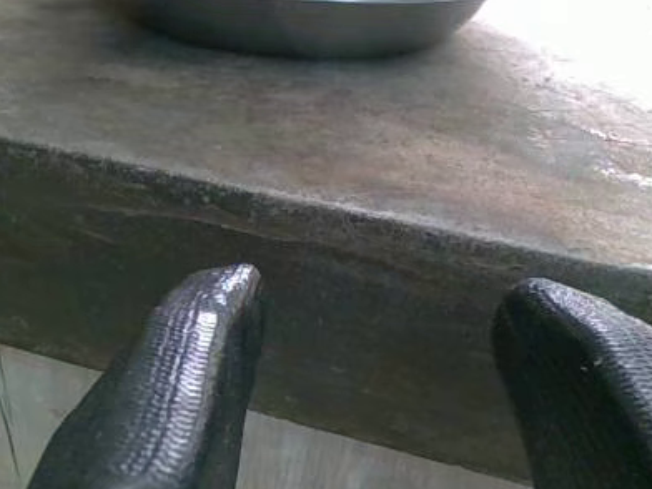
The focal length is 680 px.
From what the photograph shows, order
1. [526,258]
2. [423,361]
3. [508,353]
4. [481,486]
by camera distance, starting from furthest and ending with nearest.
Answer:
[481,486] > [423,361] > [526,258] > [508,353]

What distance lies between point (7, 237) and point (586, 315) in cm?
16.5

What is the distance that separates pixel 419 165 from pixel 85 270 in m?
0.097

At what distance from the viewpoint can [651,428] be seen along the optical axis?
0.062 metres

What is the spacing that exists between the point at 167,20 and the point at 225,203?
103mm

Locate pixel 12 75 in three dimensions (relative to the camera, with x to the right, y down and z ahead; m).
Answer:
(-0.098, -0.053, 0.212)

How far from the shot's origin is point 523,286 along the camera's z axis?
9.7 cm

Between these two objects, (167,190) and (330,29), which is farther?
(330,29)

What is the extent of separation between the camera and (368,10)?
216 millimetres

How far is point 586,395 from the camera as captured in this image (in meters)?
0.071

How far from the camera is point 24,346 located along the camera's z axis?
22.0 centimetres

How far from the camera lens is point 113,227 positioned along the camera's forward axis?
179 mm

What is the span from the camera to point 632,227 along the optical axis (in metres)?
0.161

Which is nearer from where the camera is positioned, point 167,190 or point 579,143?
point 167,190

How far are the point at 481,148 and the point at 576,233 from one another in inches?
1.78

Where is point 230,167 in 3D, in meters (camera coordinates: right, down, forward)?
(-0.024, -0.020, 0.171)

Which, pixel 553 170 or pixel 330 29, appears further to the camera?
pixel 330 29

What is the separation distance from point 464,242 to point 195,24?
131 mm

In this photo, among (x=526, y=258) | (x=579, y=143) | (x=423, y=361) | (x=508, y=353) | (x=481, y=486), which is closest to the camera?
(x=508, y=353)

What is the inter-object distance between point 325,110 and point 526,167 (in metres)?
0.062

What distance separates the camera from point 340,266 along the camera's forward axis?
0.165 meters

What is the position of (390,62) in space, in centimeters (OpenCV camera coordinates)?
(2.4, -6.7, 24.8)

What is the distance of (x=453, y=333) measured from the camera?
6.56 inches
